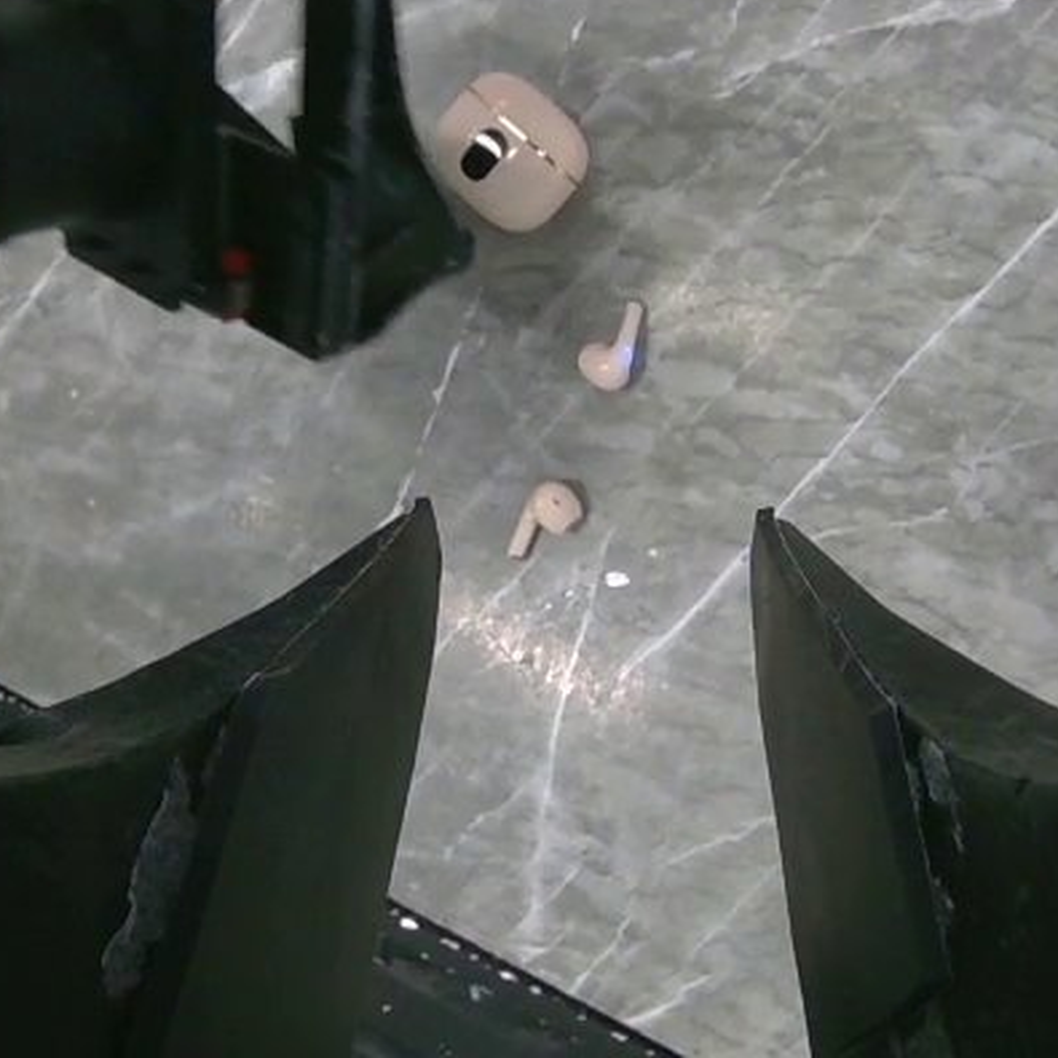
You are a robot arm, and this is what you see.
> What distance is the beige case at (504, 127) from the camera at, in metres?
0.355 m
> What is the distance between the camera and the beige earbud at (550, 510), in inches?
13.9 in
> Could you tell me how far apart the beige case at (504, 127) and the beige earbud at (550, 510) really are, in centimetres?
13.0 cm
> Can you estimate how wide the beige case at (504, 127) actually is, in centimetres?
5.2 cm
